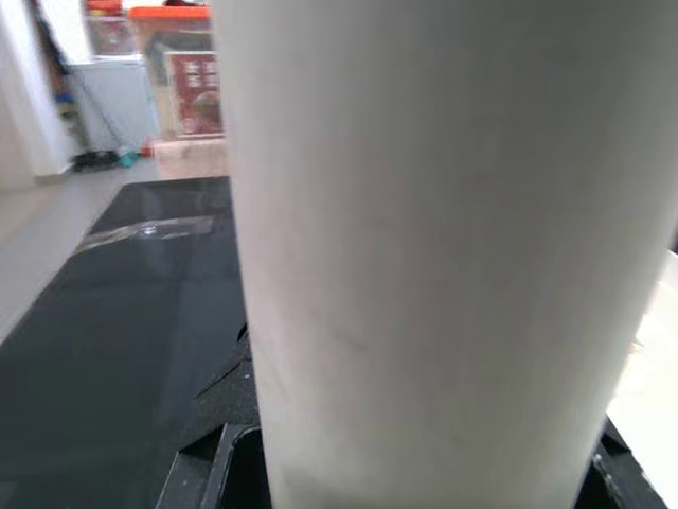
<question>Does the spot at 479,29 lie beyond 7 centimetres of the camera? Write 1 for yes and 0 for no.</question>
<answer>0</answer>
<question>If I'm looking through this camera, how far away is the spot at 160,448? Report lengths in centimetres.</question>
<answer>Roughly 26.3 centimetres from the viewpoint.</answer>
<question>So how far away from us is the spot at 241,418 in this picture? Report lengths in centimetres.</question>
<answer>The camera is 6.6 centimetres from the spot at 241,418.</answer>
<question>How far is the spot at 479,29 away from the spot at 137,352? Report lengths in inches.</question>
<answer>It comes to 14.5 inches.</answer>
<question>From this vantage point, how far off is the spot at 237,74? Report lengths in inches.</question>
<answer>It's about 1.8 inches away.</answer>
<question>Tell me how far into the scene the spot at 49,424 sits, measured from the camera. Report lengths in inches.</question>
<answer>11.0 inches from the camera.</answer>
